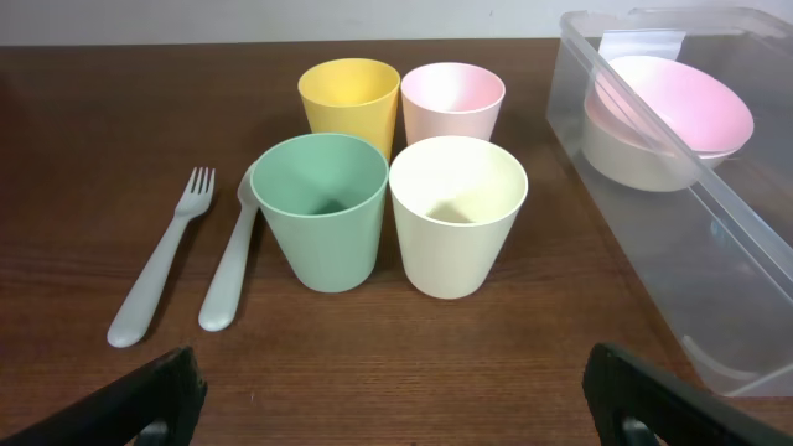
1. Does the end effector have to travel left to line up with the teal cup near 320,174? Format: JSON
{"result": true}
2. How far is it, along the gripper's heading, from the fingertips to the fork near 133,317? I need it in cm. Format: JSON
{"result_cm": 13}
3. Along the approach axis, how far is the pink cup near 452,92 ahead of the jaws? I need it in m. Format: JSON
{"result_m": 0.28}
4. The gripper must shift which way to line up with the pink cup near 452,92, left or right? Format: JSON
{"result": "right"}
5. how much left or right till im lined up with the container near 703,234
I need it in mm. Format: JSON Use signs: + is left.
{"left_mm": -161}
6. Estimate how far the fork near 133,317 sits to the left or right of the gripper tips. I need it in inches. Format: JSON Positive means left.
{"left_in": 7}
